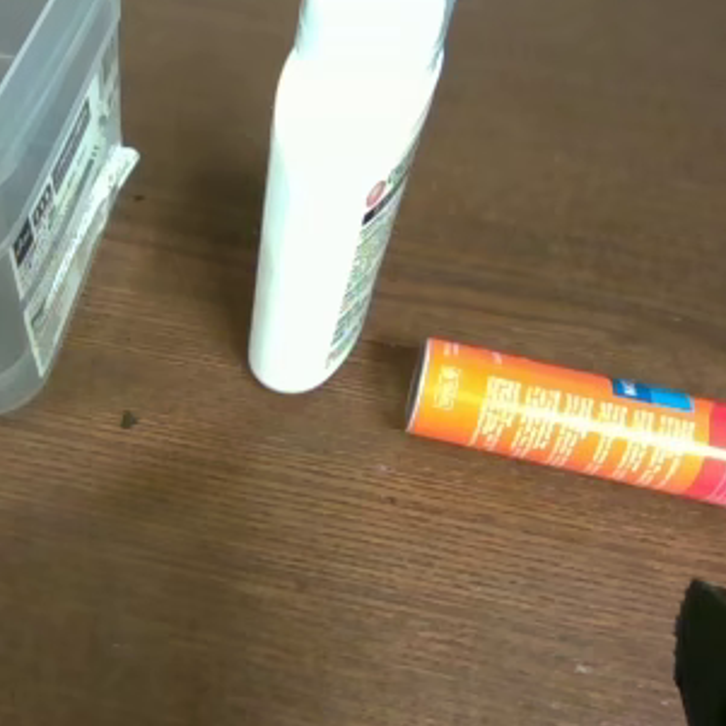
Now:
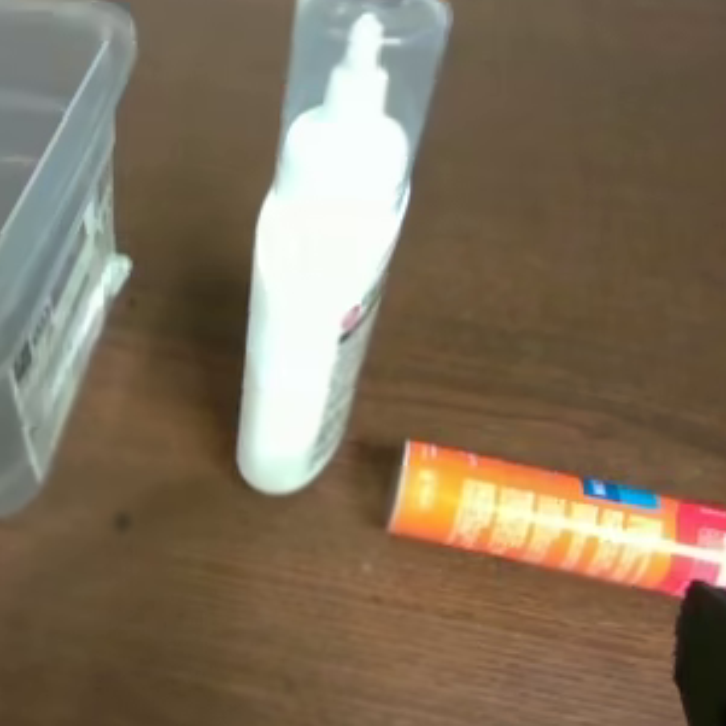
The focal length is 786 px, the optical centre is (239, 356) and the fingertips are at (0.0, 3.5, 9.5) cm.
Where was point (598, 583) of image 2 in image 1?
[624, 487]
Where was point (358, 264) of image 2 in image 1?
[387, 132]
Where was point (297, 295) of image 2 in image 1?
[319, 171]
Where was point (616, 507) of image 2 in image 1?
[647, 408]
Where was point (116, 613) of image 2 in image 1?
[124, 511]
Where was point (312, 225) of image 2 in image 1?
[337, 89]
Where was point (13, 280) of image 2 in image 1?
[10, 142]
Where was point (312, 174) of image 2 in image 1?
[339, 30]
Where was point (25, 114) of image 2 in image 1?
out of view
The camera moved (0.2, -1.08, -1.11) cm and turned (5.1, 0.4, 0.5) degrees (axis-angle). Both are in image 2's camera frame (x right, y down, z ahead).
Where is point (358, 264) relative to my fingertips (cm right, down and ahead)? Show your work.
In image 1: (387, 132)
Lens distortion: small
Without the rotation = (387, 132) rotated by (-5.1, -0.4, -0.5) degrees = (377, 205)
Shift in y = 205 - 264 = -59 px
Pixels from centre = 205 - 356 = -151 px
Depth = (focal length * move down - pixels from centre * move ahead) / shift = (786 * (-1.08) - (-151) * (-1.11)) / (-59) = (-848.88 - 167.61) / (-59) = -1016.49 / (-59) = 17.2 cm
Right of the camera = (x - centre x) * depth / focal length = (358 - 239) * 17.2 / 786 = 2.6 cm
Down from the camera = (y - centre y) * depth / focal length = (264 - 356) * 17.2 / 786 = -2.0 cm
From the fingertips = (right, down, depth) - fingertips = (2.6, -2.0, 17.2) - (0.0, 3.5, 9.5) = (2.6, -5.5, 7.7) cm
Between the fingers? no
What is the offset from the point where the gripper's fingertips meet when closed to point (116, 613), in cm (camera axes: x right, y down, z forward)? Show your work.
In image 1: (124, 511)
Lens distortion: small
Without the rotation = (124, 511) rotated by (-5.1, -0.4, -0.5) degrees = (117, 586)
Shift in y = 586 - 613 = -27 px
Pixels from centre = 586 - 356 = 230 px
Depth = (focal length * move down - pixels from centre * move ahead) / shift = (786 * (-1.08) - 230 * (-1.11)) / (-27) = (-848.88 - (-255.3)) / (-27) = -593.58 / (-27) = 22.0 cm
Right of the camera = (x - centre x) * depth / focal length = (116 - 239) * 22.0 / 786 = -3.4 cm
Down from the camera = (y - centre y) * depth / focal length = (613 - 356) * 22.0 / 786 = 7.2 cm
From the fingertips = (right, down, depth) - fingertips = (-3.4, 7.2, 22.0) - (0.0, 3.5, 9.5) = (-3.4, 3.7, 12.5) cm
Between the fingers? no
